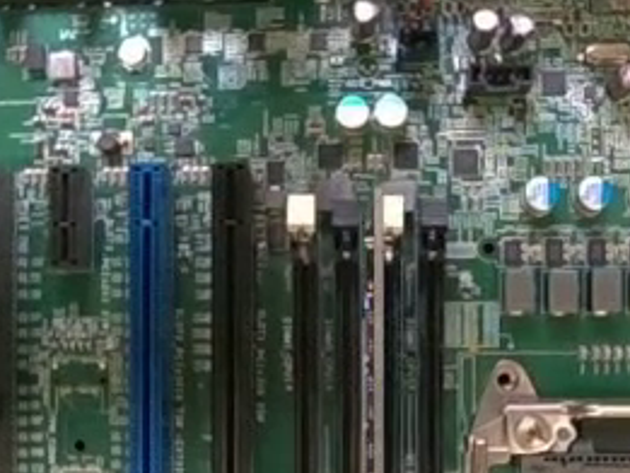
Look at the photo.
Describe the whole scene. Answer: A green circuit board fills the view, covered in small chips, capacitors and traces. Long vertical slots run down the lower left and middle, including a bright blue one and several black ones. A metal bracket with a screw sits in the lower right corner.
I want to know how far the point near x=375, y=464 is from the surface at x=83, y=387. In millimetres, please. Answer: about 77 mm
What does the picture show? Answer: It shows a close view of a green computer motherboard with expansion slots, memory slots and many small components.
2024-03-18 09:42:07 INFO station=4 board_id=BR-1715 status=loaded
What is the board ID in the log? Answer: BR-1715
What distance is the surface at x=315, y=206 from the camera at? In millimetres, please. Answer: about 224 mm
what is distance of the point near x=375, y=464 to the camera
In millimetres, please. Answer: about 229 mm
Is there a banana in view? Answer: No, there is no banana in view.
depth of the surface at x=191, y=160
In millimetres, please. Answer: about 244 mm
